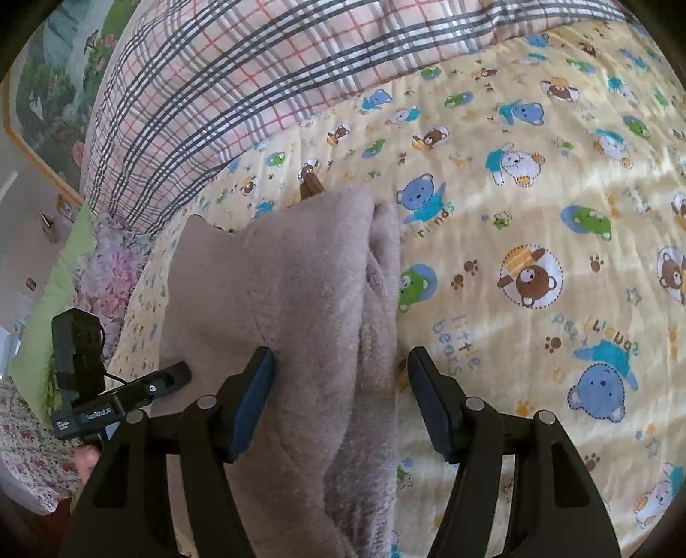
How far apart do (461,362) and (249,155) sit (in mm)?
364

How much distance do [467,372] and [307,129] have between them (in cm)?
30.4

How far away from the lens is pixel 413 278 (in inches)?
5.50

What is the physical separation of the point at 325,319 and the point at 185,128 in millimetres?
417

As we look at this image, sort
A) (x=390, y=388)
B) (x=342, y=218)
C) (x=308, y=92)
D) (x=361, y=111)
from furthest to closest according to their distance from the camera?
(x=308, y=92) > (x=361, y=111) > (x=342, y=218) > (x=390, y=388)

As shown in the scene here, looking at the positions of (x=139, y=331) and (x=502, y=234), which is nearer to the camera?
(x=502, y=234)

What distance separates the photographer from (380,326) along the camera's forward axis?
123 millimetres

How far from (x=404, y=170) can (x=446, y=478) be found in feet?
0.602

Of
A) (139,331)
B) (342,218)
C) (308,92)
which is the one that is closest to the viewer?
(342,218)

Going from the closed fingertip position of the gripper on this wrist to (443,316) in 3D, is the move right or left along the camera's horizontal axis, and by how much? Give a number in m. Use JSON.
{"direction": "right", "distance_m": 0.049}

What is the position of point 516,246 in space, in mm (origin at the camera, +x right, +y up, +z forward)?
(85, 18, 106)

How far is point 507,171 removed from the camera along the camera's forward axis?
119 mm

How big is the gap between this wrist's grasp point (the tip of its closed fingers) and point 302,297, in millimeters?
36

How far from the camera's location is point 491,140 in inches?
5.19

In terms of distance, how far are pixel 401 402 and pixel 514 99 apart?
0.215 metres

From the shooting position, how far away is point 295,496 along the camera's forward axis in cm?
9.2

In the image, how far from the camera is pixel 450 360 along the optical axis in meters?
0.109

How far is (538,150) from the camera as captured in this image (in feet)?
0.356

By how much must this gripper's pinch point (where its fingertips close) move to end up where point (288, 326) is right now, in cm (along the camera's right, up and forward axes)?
(-2.7, 1.5, 0.0)

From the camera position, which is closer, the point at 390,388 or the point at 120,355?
the point at 390,388

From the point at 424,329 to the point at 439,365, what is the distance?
2.0 cm

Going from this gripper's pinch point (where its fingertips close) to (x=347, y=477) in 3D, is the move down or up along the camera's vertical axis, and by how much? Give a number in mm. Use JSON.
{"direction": "down", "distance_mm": 47}

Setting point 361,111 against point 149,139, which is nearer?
point 361,111

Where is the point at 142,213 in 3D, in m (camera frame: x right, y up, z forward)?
(-0.509, 0.178, 0.523)

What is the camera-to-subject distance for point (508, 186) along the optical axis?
4.60 inches

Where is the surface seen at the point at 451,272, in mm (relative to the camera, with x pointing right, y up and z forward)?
(56, 6, 125)

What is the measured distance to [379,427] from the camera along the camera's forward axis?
0.339ft
